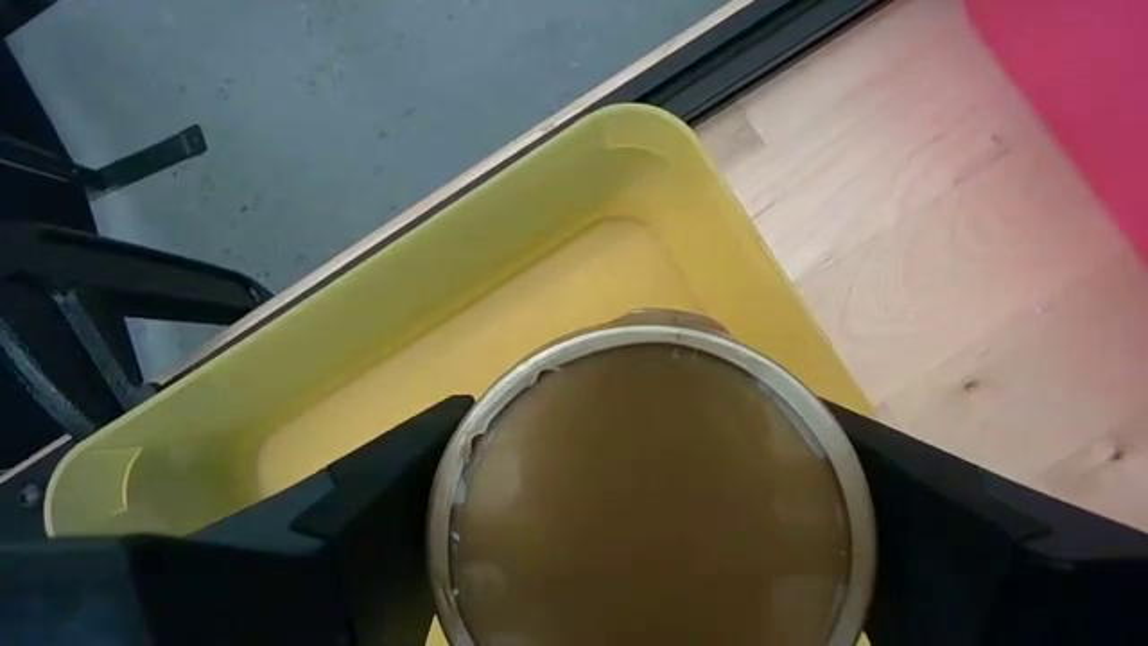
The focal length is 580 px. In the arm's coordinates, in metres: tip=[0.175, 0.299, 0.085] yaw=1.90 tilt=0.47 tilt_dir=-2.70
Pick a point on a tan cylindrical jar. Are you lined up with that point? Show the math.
Tan cylindrical jar: at (655, 494)
Where the gripper would land: (632, 430)
Gap right in the picture ~ 0.001 m
Gap up in the picture ~ -0.006 m
Picture right, in the arm's axes = (cos(yaw), sin(yaw)) = (cos(1.90), sin(1.90)) = (-0.323, 0.946)
Picture up, in the arm's axes = (-sin(yaw), cos(yaw)) = (-0.946, -0.323)
Move = gap right * picture right + gap up * picture up = 0.001 * (-0.323, 0.946) + (-0.006) * (-0.946, -0.323) = (0.005, 0.003) m
Goal = tip + move = (0.175, 0.299) + (0.005, 0.003) = (0.180, 0.302) m
Distance to move = sqrt(0.005**2 + 0.003**2) = 0.006 m
Lined up (within 0.02 m)? 0.006 < 0.02, so yes
